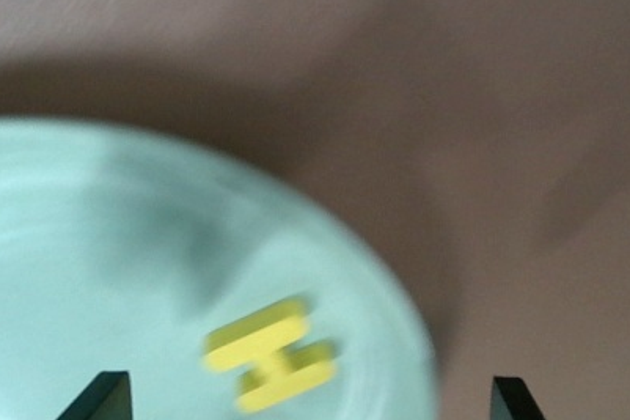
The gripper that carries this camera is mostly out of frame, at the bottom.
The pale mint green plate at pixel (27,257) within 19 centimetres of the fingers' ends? yep
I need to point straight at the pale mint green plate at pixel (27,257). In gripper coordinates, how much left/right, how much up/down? left: 7.9 centimetres, up: 4.0 centimetres
